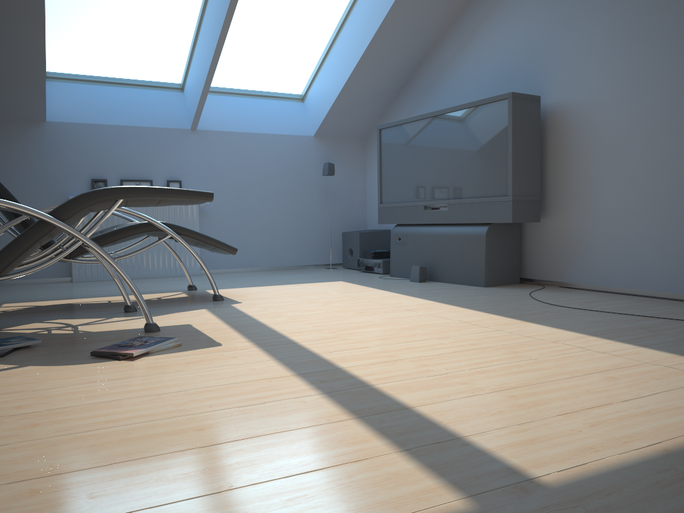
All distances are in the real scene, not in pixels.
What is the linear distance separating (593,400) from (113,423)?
1.32 meters

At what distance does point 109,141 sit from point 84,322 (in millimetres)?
3064

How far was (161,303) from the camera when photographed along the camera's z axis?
155 inches

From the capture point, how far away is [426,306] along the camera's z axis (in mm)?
3607

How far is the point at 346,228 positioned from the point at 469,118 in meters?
2.58

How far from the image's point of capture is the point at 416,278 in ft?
16.5

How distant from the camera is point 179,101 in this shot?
244 inches

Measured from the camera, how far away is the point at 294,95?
22.6ft

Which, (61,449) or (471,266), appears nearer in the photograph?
(61,449)

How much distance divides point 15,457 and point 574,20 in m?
4.38

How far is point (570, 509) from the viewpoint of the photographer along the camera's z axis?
1.05 m

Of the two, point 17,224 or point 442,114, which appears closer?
point 17,224

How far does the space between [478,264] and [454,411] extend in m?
3.11

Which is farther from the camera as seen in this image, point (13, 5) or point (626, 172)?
point (13, 5)

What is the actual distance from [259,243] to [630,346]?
4.62 metres

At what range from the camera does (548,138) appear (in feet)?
14.9

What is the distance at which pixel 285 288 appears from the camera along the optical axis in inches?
185

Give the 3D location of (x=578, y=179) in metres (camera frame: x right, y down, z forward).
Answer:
(1.72, -0.56, 4.31)

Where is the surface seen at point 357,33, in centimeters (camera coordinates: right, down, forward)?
(15, -216, 573)

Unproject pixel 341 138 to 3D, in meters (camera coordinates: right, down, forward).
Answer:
(0.00, -1.37, 6.88)

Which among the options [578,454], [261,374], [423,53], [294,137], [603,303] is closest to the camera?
[578,454]

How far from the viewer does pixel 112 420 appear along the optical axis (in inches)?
62.3

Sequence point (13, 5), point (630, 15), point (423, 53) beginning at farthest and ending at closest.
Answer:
point (423, 53)
point (13, 5)
point (630, 15)
